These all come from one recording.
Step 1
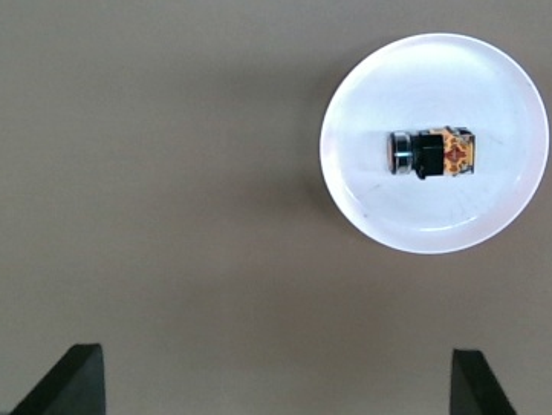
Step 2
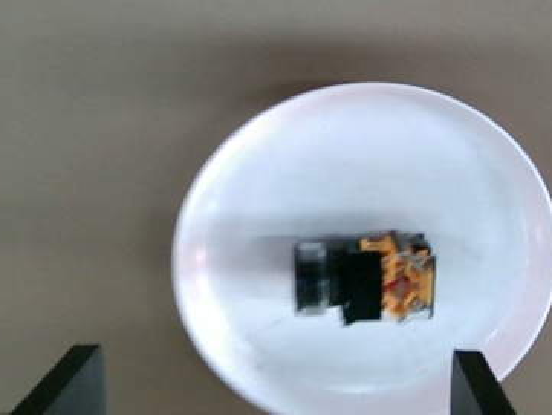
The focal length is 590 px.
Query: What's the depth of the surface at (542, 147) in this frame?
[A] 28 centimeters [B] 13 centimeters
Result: A
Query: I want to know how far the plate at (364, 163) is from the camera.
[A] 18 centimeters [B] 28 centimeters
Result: B
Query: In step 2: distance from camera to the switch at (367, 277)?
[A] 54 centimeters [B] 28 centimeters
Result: B
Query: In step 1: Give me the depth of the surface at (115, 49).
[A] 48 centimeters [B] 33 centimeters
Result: A
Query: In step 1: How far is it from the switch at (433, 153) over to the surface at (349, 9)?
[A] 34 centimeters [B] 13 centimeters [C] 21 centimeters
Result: B
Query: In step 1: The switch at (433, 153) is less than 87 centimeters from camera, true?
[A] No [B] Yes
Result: B
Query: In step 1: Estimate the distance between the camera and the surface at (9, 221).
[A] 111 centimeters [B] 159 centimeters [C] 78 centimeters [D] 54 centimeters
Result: D
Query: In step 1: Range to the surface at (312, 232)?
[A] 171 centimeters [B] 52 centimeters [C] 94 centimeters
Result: B
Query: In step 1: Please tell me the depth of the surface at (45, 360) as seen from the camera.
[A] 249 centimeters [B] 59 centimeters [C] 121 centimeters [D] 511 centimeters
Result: B
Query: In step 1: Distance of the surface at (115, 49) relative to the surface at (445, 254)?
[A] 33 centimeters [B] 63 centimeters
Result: A
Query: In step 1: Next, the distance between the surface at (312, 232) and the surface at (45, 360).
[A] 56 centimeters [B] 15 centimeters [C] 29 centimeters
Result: C
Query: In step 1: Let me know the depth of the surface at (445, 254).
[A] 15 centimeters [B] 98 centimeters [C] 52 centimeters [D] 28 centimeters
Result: C
